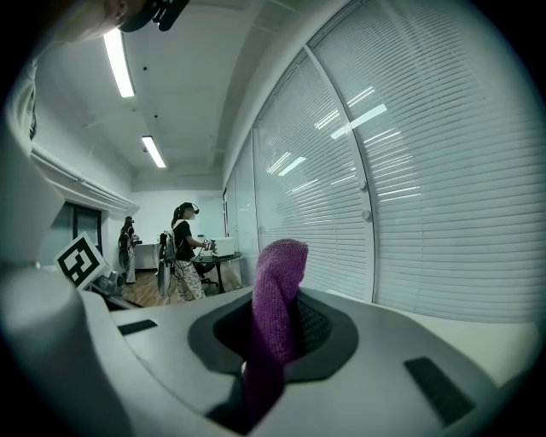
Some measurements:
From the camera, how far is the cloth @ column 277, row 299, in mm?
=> 71 millimetres from the camera.
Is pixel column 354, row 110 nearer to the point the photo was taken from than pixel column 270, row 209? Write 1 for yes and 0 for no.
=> 1
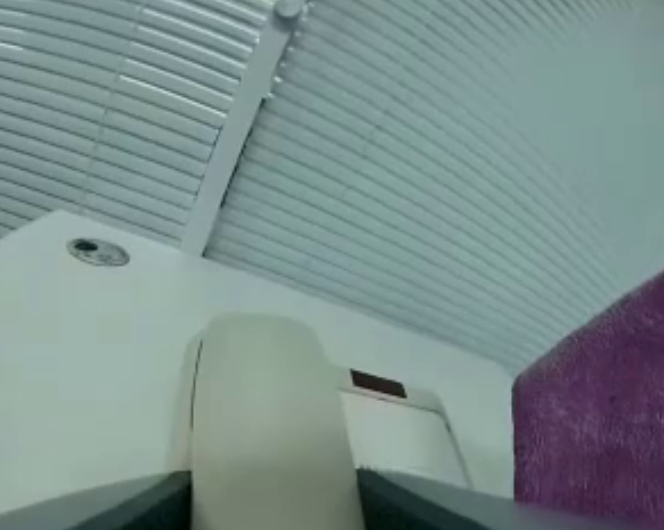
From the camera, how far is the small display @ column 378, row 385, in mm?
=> 190 millimetres from the camera.
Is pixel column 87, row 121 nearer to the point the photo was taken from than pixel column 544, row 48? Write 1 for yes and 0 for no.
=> 1
